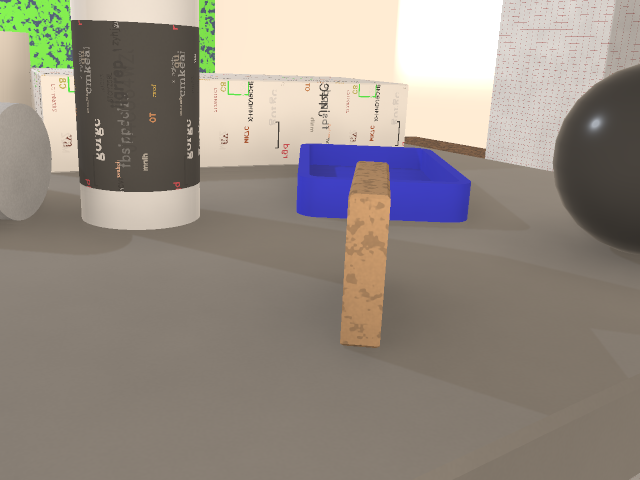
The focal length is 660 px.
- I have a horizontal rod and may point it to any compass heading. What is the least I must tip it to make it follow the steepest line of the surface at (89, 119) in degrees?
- Approx. 90°
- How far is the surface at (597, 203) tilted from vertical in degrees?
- Approx. 25°
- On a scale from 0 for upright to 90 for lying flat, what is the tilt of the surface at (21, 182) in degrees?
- Approx. 0°
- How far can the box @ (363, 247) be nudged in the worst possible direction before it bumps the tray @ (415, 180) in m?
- Approx. 0.08 metres
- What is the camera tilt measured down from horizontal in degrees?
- Approx. 16°
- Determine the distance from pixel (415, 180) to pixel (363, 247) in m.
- Approx. 0.21 metres
